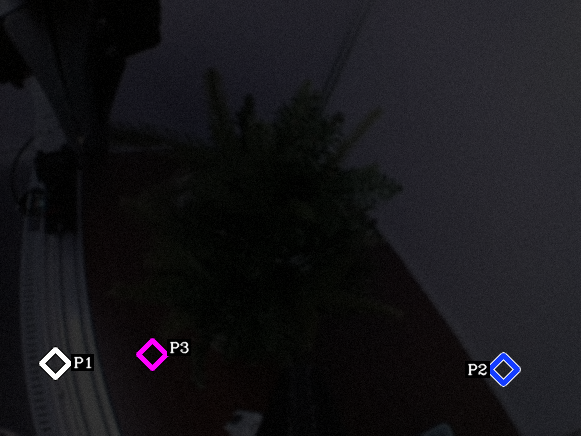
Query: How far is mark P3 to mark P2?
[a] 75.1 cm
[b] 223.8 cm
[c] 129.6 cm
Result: a
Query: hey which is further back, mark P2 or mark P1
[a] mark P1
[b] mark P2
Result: b
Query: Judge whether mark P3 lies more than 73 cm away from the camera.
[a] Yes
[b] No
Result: b
